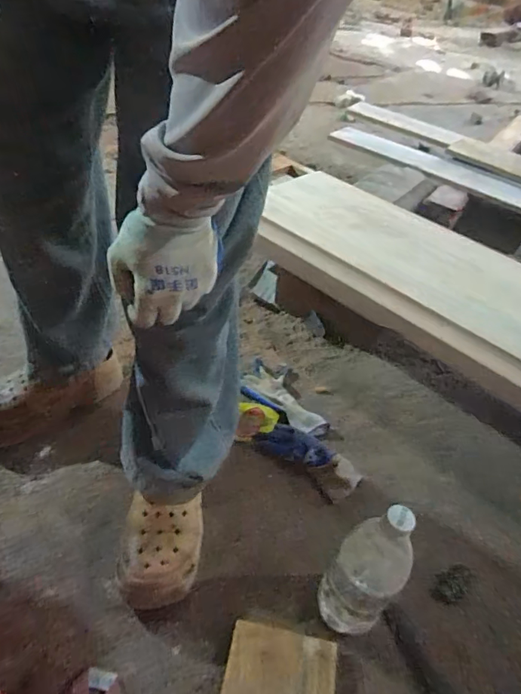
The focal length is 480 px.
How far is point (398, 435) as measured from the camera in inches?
34.74

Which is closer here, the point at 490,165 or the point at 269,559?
the point at 269,559

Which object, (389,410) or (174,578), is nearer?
(174,578)

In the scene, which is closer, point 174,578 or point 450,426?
point 174,578

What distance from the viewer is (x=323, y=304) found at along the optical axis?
3.598 feet

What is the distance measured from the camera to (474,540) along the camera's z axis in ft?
2.489

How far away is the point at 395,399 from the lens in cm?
93.8

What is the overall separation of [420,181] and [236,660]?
1286 mm

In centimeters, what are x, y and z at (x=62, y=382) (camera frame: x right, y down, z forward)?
(-34.5, 6.2, 82.8)

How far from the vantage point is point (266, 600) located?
66.4 cm

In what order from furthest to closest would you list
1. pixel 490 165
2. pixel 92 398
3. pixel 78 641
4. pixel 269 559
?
pixel 490 165, pixel 92 398, pixel 269 559, pixel 78 641

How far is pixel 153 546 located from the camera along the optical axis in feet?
2.073

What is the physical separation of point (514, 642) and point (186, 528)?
47.4 cm

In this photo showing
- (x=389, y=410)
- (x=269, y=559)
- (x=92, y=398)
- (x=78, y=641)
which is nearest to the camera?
(x=78, y=641)

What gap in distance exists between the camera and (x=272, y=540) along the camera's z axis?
28.50 inches

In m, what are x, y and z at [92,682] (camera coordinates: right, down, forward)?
(-0.199, 0.399, 0.566)

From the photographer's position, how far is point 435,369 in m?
0.995

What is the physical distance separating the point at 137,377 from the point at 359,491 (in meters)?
0.405

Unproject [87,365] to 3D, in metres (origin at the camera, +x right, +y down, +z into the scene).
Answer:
(-0.298, 0.032, 0.820)

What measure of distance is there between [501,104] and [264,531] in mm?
2530

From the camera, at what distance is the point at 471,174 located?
4.931 ft

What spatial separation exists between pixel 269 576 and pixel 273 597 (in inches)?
1.19

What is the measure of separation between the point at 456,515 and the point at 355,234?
0.662 meters
